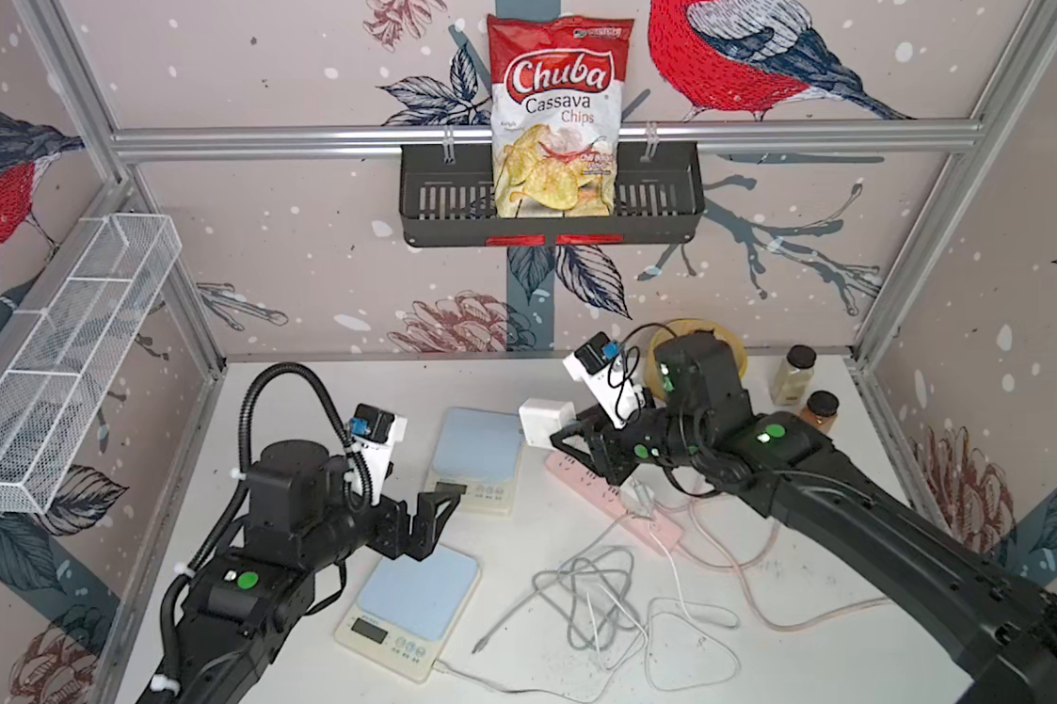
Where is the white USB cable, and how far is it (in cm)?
(601, 697), 85.3 cm
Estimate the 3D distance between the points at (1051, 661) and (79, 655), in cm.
101.9
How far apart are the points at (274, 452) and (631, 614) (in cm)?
54.4
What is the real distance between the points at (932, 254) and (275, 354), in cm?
112.7
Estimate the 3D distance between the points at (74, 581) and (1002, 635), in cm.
99.0
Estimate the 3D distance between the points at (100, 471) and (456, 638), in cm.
54.7
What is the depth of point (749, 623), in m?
0.92
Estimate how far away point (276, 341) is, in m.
1.25
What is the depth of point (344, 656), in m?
0.89
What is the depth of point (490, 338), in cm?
125.5
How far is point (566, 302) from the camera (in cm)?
120.5
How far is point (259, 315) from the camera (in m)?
1.21
